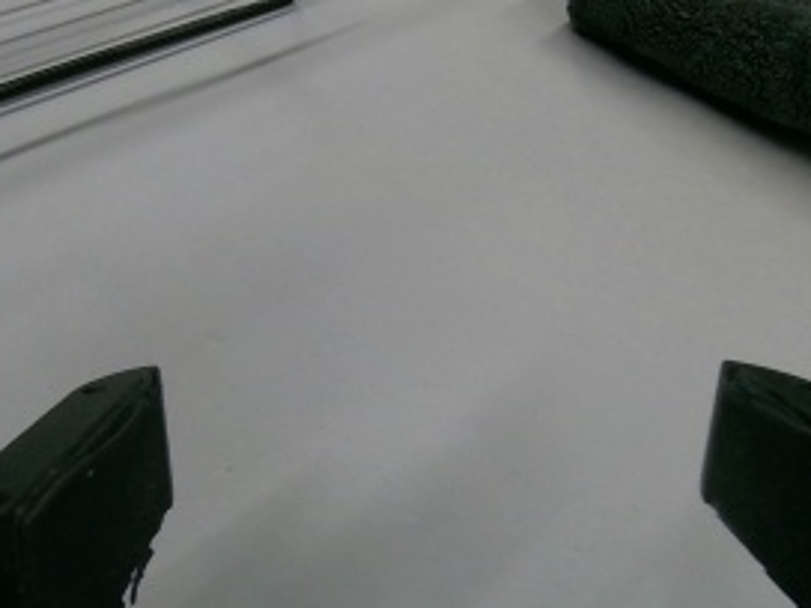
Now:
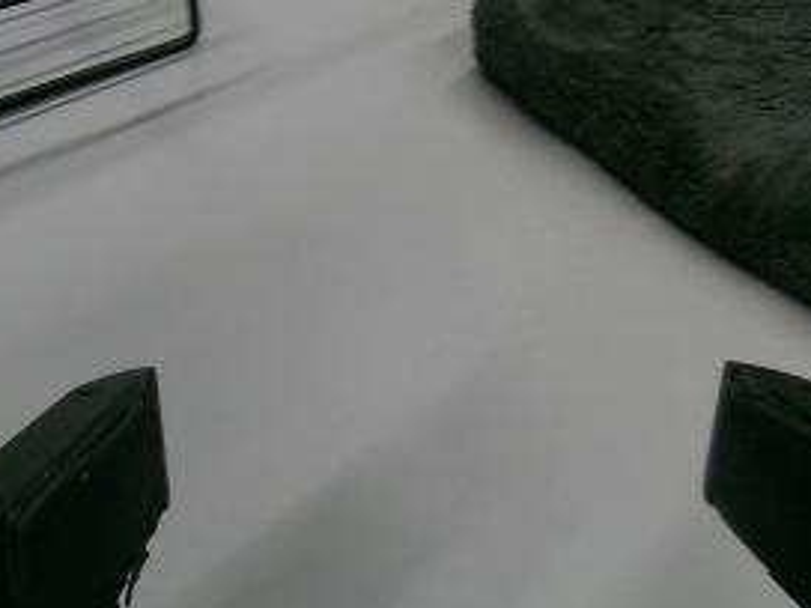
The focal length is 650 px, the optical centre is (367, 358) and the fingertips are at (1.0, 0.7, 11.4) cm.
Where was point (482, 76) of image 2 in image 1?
[575, 31]
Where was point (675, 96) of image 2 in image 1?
[793, 9]
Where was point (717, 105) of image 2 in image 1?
out of view
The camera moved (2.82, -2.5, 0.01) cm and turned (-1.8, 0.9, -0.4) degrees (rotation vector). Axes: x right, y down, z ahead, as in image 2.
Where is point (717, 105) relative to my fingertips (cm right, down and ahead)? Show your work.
In image 1: out of view, so can't triangulate
Depth by eye ≈ 20.5 cm
Right of the camera = (x - centre x) · depth / focal length = (717 - 367) · 20.5 / 650 = 11.0 cm
Down from the camera = (y - centre y) · depth / focal length = (105 - 358) · 20.5 / 650 = -8.0 cm
From the fingertips = (right, down, depth) - fingertips = (11.0, -8.0, 20.5) - (1.0, 0.7, 11.4) = (10.0, -8.7, 9.1) cm
Between the fingers? no
